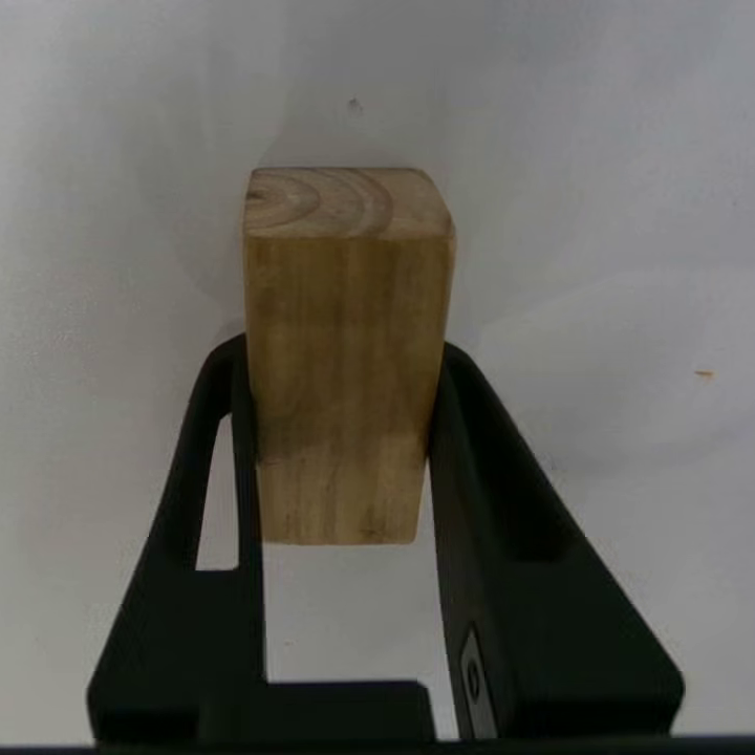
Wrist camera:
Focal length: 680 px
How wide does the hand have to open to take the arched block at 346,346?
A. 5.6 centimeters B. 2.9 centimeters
B
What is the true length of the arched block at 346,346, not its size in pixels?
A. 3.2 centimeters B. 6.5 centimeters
B
